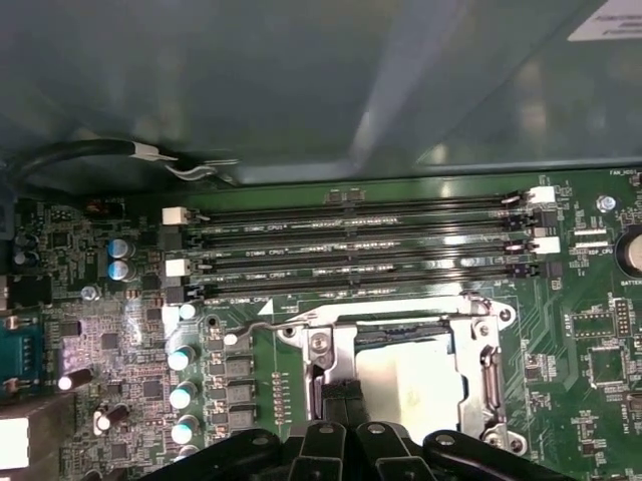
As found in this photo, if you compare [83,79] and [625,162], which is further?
[625,162]

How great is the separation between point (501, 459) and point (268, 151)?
0.379 feet

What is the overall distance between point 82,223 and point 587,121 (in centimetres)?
19.2

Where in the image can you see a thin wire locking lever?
(263, 325)

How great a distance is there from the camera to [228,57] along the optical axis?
3.11 inches

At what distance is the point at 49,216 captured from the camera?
0.549ft

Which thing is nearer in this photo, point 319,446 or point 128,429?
point 319,446

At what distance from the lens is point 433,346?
16.4cm

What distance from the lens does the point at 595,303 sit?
0.18m

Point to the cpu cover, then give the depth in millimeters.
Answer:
(482, 353), 166 millimeters

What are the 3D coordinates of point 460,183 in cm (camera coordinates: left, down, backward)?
(-6.2, -2.7, -17.5)

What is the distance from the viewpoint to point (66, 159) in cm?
11.1

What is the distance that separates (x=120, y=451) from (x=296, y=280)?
0.330 feet

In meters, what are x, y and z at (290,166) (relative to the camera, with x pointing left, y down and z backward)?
(0.012, -0.032, -0.164)

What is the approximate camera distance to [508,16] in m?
0.07

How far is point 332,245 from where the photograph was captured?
0.560 feet

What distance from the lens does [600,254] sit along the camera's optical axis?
0.18 m

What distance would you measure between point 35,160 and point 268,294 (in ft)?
0.31
